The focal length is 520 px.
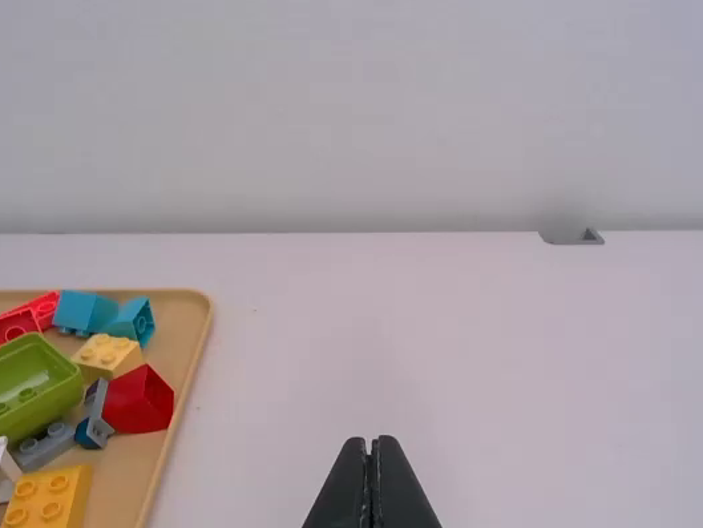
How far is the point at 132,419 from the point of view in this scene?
320 millimetres

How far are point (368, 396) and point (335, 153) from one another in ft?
0.950

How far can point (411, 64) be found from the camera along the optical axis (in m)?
0.511

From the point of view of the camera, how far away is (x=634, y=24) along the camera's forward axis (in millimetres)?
493

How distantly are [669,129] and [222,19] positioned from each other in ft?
1.542

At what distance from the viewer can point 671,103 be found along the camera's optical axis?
532mm

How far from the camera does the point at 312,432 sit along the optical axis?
13.01 inches

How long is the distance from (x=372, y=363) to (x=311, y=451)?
0.089 meters

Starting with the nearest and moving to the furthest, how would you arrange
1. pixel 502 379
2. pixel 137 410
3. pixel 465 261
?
pixel 137 410, pixel 502 379, pixel 465 261

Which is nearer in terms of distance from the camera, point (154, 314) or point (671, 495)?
point (671, 495)

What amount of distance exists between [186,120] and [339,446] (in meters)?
0.372

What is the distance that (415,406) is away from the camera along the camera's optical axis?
35.0 centimetres

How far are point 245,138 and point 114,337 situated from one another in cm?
25.5

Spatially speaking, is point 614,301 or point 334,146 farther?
point 334,146

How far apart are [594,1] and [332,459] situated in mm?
468

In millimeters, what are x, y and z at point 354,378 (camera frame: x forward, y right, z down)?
(373, 2, 83)

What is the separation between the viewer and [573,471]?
30.4 centimetres

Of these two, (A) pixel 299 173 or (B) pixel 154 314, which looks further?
(A) pixel 299 173

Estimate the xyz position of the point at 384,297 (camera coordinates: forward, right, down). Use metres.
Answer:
(0.458, 0.029, 0.030)

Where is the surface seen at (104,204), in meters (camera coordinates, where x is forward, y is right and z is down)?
(0.581, -0.274, -0.066)

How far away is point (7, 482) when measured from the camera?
0.898ft

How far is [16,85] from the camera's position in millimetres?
514

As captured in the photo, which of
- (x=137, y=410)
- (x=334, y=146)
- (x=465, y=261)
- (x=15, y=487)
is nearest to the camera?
(x=15, y=487)
